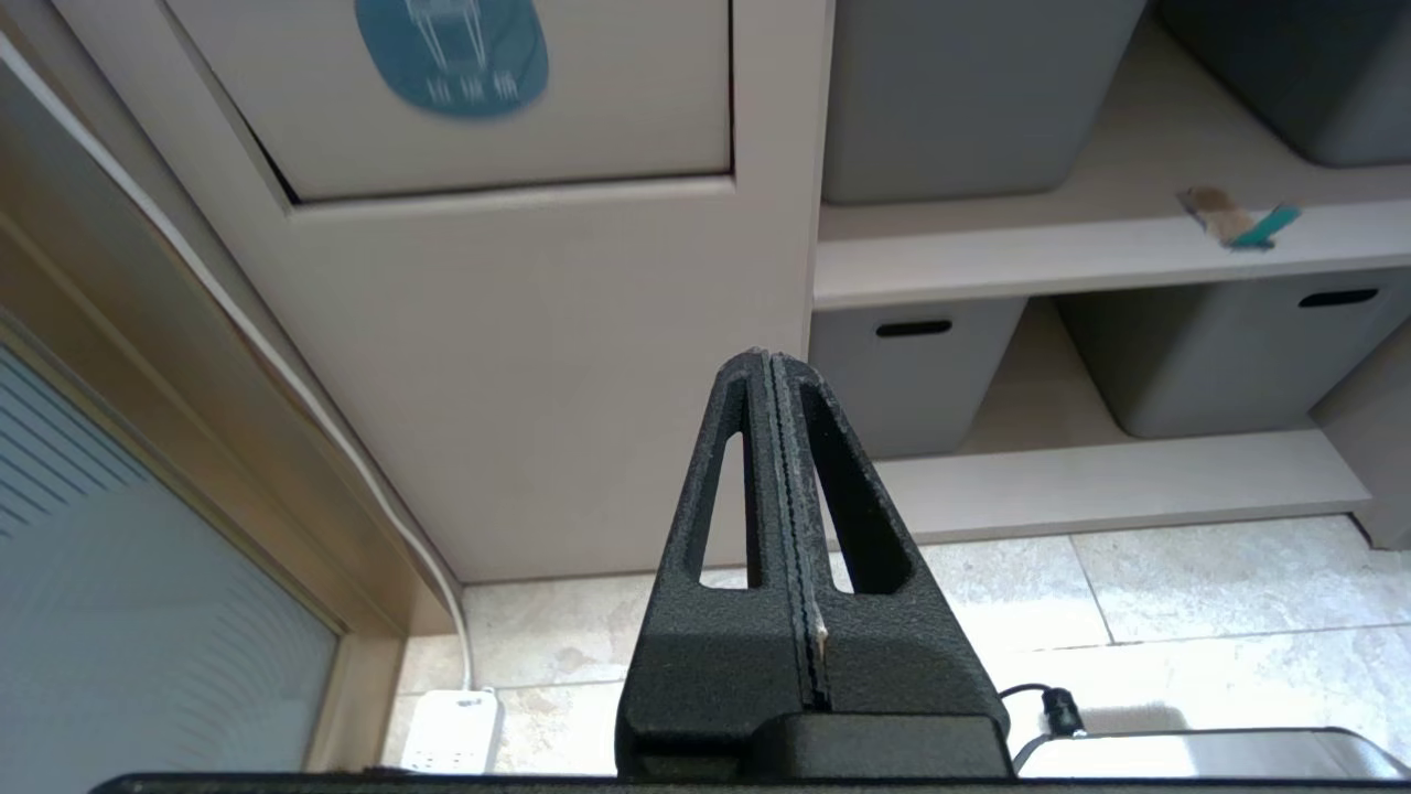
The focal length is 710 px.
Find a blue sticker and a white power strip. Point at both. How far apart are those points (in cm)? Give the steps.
Blue sticker: pixel (458, 53), depth ≈ 39.8 cm
White power strip: pixel (453, 737), depth ≈ 77.0 cm
Offset across the image ≈ 58.0 cm
Depth offset = 77.0 - 39.8 = 37.2 cm
Total distance = sqrt(offset across the image^2 + depth offset^2) = sqrt(58.0^2 + 37.2^2) = 68.9 cm
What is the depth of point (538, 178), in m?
0.472
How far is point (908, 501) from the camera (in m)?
0.924
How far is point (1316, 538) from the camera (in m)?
0.898
